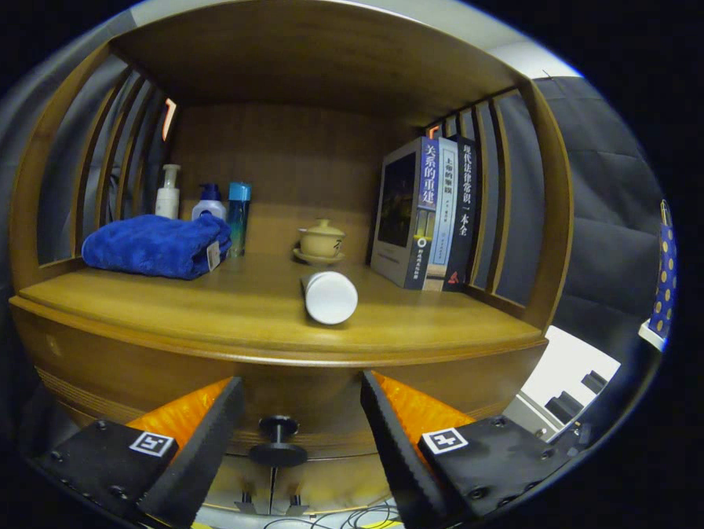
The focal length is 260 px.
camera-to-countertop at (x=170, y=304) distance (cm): 17
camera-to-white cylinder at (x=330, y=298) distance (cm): 18
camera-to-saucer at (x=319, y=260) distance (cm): 45
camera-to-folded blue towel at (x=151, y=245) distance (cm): 22
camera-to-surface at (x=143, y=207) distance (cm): 37
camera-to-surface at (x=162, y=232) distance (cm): 25
